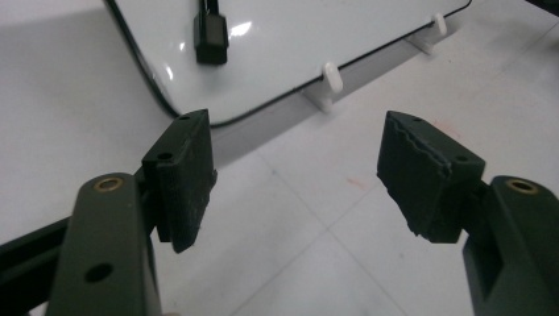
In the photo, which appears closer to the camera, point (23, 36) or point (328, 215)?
point (328, 215)

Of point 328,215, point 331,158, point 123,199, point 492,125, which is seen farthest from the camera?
point 492,125

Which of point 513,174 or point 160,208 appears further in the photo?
point 513,174

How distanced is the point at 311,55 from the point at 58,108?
0.567 ft

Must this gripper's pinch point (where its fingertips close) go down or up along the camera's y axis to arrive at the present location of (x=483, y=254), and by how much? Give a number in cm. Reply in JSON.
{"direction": "down", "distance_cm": 2.9}

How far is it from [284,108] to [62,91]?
155 mm

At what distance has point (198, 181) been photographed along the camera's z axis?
0.306 ft

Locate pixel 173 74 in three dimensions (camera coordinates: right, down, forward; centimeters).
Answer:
(-5.5, -4.4, 14.8)

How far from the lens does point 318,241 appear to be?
0.168 meters

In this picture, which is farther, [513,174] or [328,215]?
[513,174]

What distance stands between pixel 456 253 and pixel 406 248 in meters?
0.035

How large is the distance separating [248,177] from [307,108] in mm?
81

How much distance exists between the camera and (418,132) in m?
0.093

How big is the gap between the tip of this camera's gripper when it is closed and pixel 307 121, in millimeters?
117

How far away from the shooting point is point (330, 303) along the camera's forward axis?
0.150 metres

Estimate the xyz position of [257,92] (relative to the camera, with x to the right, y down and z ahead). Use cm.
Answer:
(-1.4, -4.1, 17.7)

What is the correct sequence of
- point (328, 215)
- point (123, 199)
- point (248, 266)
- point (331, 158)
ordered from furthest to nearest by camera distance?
1. point (331, 158)
2. point (328, 215)
3. point (248, 266)
4. point (123, 199)

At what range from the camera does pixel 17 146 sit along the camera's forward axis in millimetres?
166

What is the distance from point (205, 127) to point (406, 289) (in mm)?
144

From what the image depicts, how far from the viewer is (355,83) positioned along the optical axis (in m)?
0.259

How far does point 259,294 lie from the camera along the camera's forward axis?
146mm

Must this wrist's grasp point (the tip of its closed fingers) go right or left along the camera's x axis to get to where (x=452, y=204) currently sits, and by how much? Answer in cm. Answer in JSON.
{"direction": "right", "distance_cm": 4.5}

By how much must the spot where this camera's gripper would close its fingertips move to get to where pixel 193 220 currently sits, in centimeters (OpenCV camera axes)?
(-3.1, 2.3, -2.1)

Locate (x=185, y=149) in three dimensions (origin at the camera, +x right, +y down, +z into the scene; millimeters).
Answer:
(-27, -3, 83)

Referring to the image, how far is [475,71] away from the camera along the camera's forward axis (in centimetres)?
31.2

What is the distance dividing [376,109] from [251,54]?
0.124 metres

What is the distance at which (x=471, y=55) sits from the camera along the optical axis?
329mm
